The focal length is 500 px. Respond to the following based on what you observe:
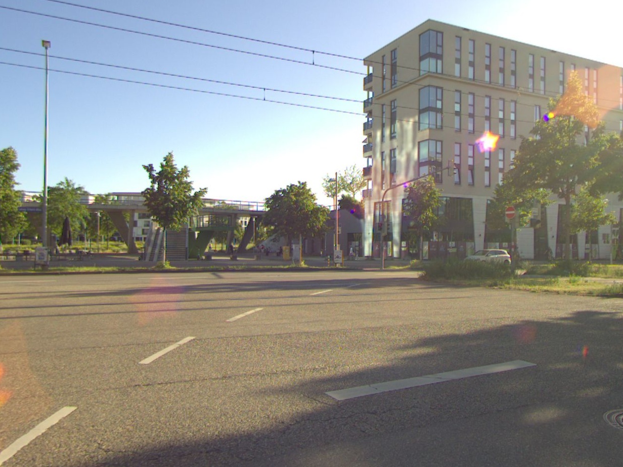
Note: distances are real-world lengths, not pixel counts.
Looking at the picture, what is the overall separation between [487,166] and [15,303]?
56260mm

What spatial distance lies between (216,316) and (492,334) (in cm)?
450

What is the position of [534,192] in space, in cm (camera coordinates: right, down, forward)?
(1862, -327, 4245)

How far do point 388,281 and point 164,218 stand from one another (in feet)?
52.0

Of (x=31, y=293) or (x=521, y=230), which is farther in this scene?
(x=521, y=230)

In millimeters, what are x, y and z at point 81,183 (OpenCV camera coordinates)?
(-25888, -5428, 55179)

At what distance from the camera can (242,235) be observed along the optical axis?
255 feet

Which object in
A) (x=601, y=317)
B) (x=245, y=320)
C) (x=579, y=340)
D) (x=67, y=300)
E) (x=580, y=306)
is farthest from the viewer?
(x=580, y=306)

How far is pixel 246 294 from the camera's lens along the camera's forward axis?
12.0 m

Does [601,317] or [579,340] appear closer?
[579,340]

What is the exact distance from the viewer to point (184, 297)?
36.0 feet

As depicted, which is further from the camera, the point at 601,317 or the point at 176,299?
the point at 176,299

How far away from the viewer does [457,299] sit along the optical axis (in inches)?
459

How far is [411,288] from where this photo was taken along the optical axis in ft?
46.7

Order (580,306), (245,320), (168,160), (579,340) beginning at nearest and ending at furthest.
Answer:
1. (579,340)
2. (245,320)
3. (580,306)
4. (168,160)

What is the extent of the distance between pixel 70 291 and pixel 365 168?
55.0 m

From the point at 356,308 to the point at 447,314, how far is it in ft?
5.64

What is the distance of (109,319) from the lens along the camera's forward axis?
8.09 meters

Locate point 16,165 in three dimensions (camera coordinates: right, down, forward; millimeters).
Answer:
(-15176, -3383, 25065)

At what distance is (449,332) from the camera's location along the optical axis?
775 centimetres

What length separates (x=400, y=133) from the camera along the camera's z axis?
192 ft

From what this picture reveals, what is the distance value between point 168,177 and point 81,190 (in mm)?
38074

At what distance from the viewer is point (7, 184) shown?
82.1 feet
